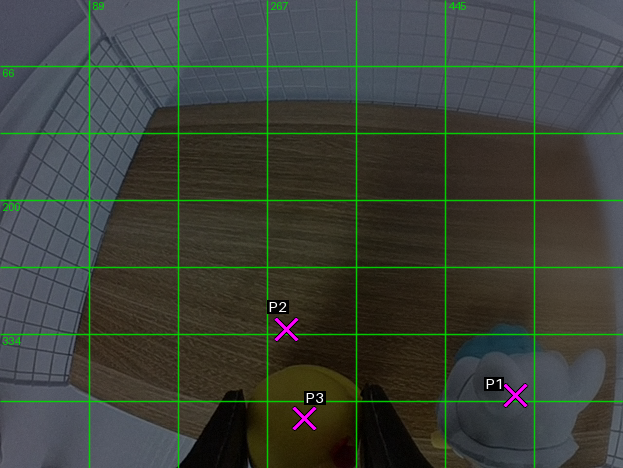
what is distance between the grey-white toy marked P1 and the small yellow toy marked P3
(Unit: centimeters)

Approx. 5.5cm

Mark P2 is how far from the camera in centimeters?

Approx. 14.3cm

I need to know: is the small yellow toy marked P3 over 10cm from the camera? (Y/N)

N

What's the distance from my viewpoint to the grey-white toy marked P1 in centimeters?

Approx. 6.5cm

